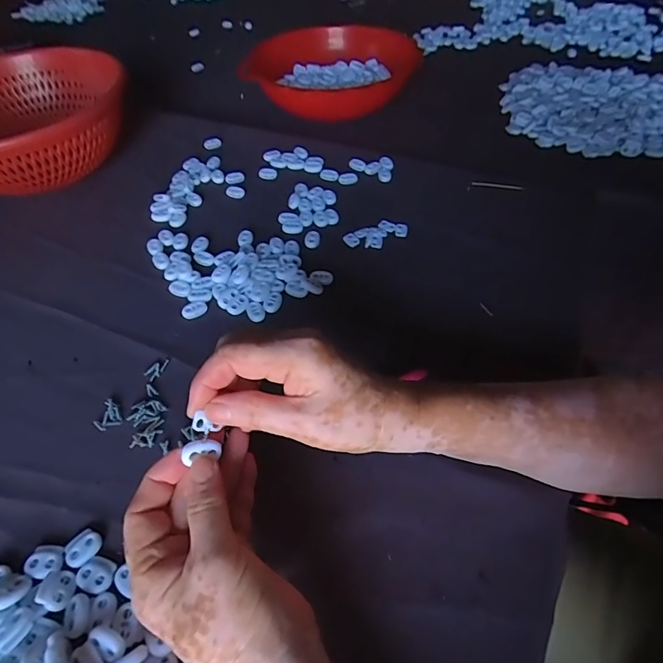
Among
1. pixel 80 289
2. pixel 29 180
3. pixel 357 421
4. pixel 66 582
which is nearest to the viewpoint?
pixel 357 421

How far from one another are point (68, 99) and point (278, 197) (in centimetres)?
35.4

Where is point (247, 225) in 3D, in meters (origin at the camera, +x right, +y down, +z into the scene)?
(-0.091, -0.115, 0.496)

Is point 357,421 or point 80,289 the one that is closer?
point 357,421

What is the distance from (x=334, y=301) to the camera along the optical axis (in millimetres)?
428

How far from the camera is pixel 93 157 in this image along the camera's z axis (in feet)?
1.73

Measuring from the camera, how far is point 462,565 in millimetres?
284

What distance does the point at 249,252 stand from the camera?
461 millimetres

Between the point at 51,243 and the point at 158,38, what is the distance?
66.8cm

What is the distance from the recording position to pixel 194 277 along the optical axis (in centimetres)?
44.2

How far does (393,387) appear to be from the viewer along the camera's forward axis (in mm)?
265

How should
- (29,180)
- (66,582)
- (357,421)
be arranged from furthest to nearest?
(29,180), (66,582), (357,421)

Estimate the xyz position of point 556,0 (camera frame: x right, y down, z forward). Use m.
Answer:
(0.472, -0.694, 0.961)

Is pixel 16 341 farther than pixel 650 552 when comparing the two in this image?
Yes

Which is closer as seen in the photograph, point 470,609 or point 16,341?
point 470,609

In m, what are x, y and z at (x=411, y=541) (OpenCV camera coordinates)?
(0.051, 0.134, 0.293)

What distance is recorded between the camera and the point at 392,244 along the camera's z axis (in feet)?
1.58

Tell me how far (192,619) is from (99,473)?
15.9 centimetres

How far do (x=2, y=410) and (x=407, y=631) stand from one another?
0.34 meters

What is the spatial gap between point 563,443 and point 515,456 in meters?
0.03

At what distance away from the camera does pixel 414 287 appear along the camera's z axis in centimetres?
44.2

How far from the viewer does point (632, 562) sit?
1.163 ft

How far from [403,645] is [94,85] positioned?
704 millimetres
